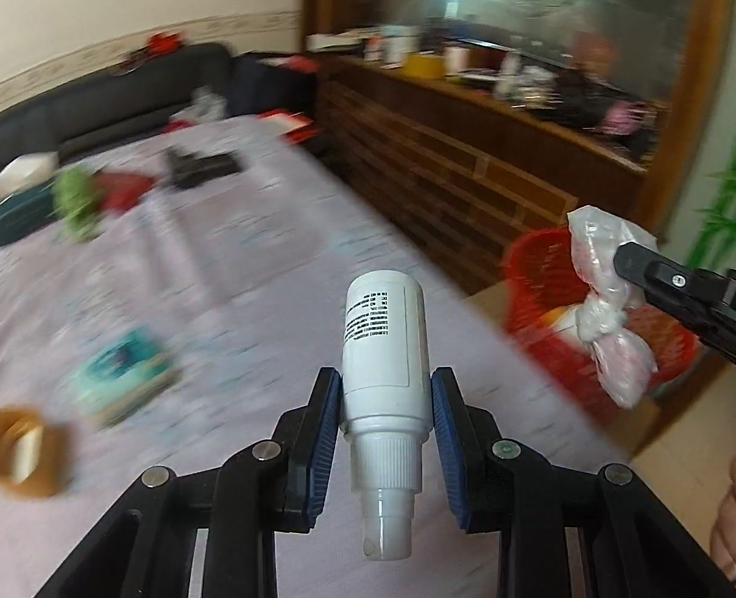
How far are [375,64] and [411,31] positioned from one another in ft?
0.472

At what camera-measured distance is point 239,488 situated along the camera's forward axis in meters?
0.068

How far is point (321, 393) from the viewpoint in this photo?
0.109 metres

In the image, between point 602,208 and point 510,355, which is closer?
point 510,355

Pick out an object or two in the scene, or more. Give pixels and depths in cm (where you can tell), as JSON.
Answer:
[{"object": "green cloth", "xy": [75, 200], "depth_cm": 37.9}, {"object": "red mesh basket", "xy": [535, 273]}, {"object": "white spray bottle", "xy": [384, 346], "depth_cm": 11.8}, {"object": "teal tissue pack", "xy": [127, 370], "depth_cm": 23.1}, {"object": "wooden sideboard", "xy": [481, 163], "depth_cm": 70.9}, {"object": "pink flowered bedspread", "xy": [243, 267], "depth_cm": 35.5}]

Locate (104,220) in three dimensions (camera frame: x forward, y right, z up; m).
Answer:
(0.406, -0.357, 0.101)

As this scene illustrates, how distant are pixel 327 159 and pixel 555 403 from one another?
1.096m

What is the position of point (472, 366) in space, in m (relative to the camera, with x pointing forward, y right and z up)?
(0.279, 0.080, -0.053)

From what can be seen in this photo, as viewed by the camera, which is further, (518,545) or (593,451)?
(593,451)

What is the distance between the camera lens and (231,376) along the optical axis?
0.264 metres

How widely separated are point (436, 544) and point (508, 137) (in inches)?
26.44

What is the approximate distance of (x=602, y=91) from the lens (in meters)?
0.537

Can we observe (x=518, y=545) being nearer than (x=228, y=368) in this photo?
Yes

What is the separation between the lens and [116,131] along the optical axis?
111.8 centimetres

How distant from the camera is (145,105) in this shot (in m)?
1.151

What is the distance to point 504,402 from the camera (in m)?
0.254

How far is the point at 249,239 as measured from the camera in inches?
15.31

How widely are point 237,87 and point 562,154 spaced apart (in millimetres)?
1192
